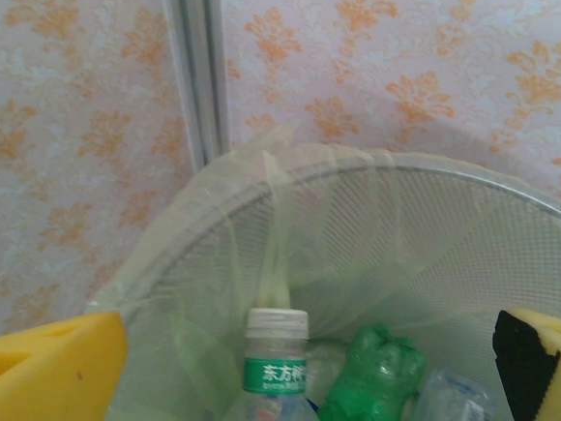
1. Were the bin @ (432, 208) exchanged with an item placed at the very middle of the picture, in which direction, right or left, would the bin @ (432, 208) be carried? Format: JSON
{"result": "left"}
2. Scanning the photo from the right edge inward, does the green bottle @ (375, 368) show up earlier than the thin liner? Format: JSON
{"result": "yes"}
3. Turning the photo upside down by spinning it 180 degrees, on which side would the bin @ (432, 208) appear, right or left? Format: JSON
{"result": "left"}
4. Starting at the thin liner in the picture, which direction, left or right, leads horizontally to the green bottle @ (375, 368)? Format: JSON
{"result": "right"}
